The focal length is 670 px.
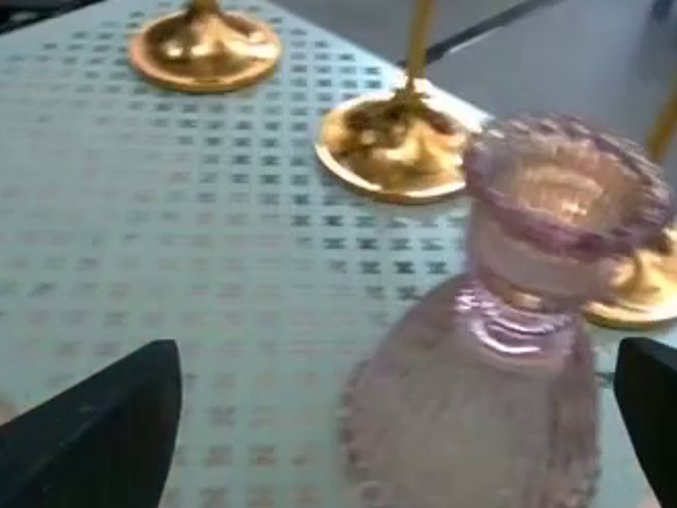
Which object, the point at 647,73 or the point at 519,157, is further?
the point at 647,73

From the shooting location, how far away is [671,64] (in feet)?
7.695

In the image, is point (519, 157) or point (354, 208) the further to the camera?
point (354, 208)

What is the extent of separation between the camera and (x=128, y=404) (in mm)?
84

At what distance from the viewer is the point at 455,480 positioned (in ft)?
0.554

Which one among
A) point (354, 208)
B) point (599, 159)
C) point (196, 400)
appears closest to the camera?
point (599, 159)

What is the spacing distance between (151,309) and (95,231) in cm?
4.2

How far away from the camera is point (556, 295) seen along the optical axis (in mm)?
129

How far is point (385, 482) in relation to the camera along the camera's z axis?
0.168 m

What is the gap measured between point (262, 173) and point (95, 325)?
8.8 cm

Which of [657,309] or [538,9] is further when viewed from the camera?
[538,9]

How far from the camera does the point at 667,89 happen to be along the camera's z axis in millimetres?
2232

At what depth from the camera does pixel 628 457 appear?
6.99 inches

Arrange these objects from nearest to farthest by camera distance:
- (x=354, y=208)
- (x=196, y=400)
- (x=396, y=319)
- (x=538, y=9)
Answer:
(x=196, y=400), (x=396, y=319), (x=354, y=208), (x=538, y=9)

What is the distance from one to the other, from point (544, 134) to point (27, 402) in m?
0.147

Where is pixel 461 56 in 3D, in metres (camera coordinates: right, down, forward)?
(0.425, -0.679, 2.301)

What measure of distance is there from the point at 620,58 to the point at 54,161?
8.124 feet

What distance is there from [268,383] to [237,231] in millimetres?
64

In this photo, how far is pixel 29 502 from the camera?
0.210 ft

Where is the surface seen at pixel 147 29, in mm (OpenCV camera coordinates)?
(-88, -103, 311)

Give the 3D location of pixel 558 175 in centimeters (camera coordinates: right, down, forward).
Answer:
(4.2, -1.5, 12.8)

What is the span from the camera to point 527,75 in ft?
7.344

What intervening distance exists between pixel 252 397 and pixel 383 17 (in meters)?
2.435
